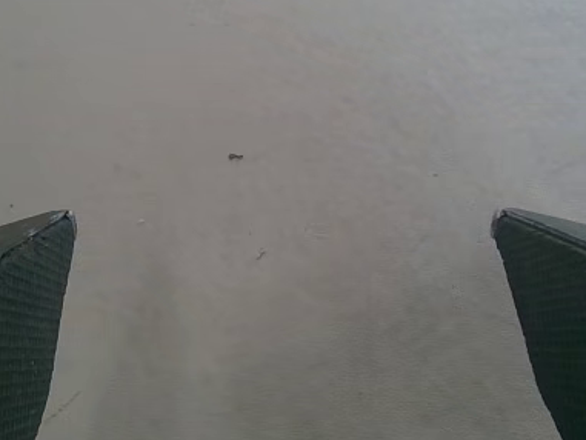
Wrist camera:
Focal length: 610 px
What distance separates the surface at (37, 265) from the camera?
0.080m.
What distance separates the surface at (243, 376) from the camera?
0.128m.
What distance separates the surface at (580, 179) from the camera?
0.161m.
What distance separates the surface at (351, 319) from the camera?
0.134m.
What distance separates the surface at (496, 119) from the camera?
0.173m.
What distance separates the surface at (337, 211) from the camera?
0.154m.
